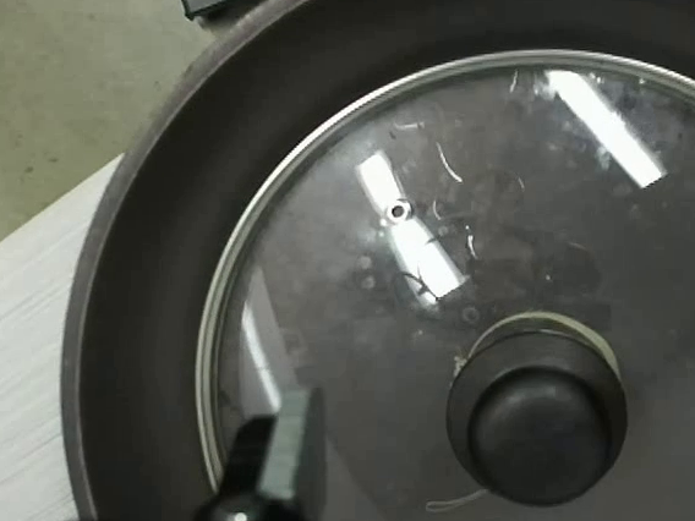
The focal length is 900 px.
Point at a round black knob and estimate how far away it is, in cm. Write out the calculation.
Pixel: (535, 409)
Endpoints: (448, 417), (624, 417)
Apparent size = 624 - 448 = 176 px
Actual size ≈ 5.7 cm
Depth = focal length · actual size / apparent size = 900 · 5.7 / 176 = 29.1 cm
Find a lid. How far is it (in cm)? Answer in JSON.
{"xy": [540, 229], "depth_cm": 33.7}
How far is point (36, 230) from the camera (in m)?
0.359
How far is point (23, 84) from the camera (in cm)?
138.8
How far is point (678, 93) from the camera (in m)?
0.321
